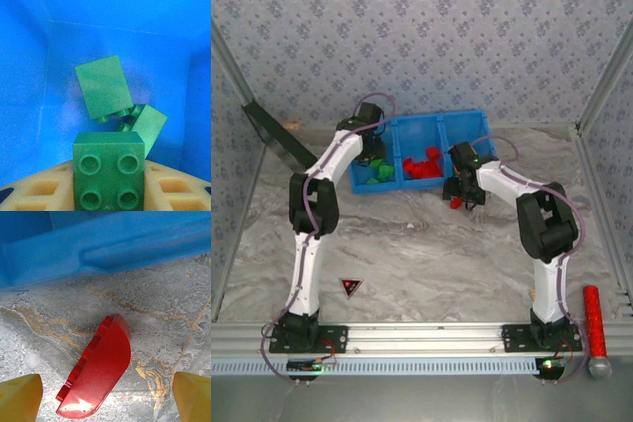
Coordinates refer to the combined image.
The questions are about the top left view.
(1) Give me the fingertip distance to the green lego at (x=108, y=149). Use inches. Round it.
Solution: 1
